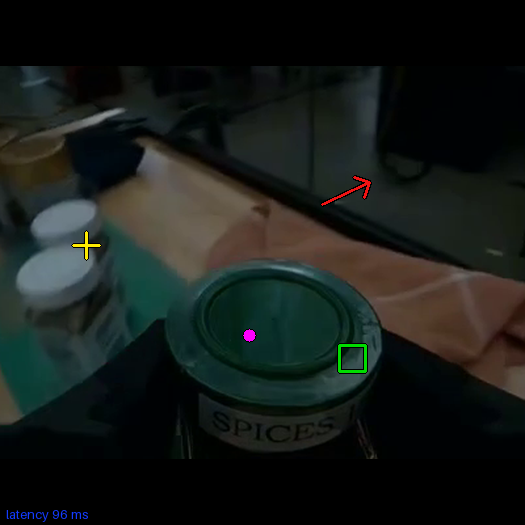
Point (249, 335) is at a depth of 85mm.
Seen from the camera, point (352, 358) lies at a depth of 81mm.
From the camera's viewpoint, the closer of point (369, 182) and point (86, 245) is point (86, 245).
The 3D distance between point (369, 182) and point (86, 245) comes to 2097mm.
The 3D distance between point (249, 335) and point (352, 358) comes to 20mm.
